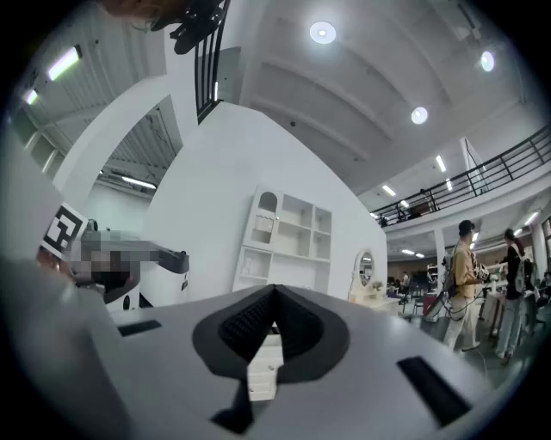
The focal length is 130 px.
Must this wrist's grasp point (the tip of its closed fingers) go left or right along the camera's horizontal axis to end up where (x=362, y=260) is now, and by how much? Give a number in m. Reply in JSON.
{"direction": "right", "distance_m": 1.452}

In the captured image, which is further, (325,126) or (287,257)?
(325,126)

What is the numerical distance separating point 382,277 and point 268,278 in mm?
2466

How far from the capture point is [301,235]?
5.118ft

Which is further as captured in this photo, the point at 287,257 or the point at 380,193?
the point at 380,193

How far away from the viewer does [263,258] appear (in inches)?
54.45

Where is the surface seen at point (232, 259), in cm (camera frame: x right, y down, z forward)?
(-47.1, 41.0, 127.7)

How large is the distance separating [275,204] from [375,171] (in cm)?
587.0

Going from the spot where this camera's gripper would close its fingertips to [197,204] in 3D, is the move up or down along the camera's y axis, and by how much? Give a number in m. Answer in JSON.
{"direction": "up", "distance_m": 0.234}

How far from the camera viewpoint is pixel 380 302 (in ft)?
4.666

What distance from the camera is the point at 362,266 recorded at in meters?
1.897

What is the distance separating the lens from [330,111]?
3736mm

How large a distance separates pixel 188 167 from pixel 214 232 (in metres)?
0.896

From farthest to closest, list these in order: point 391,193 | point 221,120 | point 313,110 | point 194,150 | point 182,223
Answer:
point 391,193 > point 313,110 > point 221,120 > point 194,150 > point 182,223

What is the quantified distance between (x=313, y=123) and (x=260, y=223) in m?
5.133

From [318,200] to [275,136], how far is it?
4.313 ft

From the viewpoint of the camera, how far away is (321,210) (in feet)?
5.120

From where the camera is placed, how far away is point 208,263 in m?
1.188

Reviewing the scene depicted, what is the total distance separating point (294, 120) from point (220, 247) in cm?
519.3

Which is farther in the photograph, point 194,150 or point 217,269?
point 194,150

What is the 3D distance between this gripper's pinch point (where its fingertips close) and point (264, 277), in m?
1.159

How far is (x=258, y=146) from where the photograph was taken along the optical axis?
5.873ft

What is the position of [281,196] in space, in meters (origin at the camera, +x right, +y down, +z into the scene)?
(0.048, -0.257, 1.363)

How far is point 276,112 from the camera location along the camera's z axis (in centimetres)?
401.2

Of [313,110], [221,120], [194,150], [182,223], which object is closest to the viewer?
[182,223]

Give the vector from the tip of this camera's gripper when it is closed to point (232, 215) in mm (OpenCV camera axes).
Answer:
(-497, -112, 1290)

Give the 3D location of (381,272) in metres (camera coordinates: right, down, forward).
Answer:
(2.078, 1.045, 2.076)
